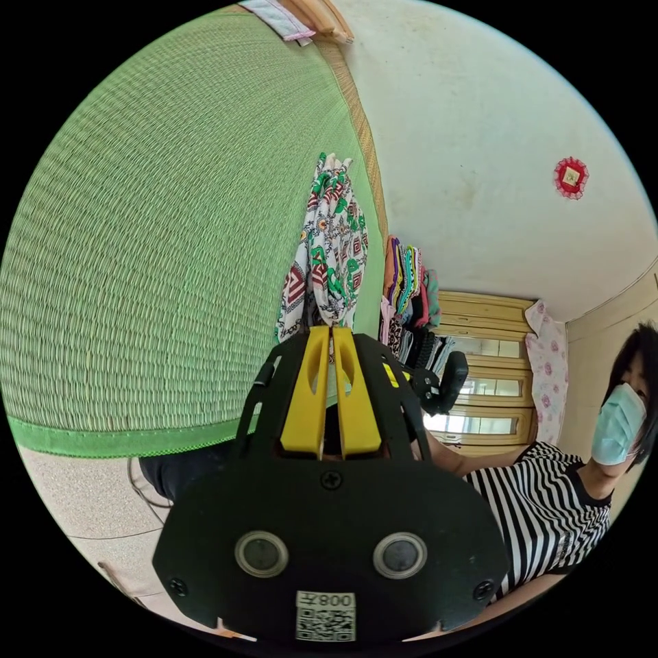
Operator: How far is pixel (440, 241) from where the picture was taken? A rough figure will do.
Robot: Approximately 1.17 meters.
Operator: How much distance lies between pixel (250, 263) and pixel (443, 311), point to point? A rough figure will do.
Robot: About 1.97 meters apart.
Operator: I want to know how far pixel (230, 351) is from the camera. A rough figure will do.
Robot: Roughly 0.16 meters.
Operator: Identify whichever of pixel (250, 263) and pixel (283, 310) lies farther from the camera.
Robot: My answer is pixel (283, 310).
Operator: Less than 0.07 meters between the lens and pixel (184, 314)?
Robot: no
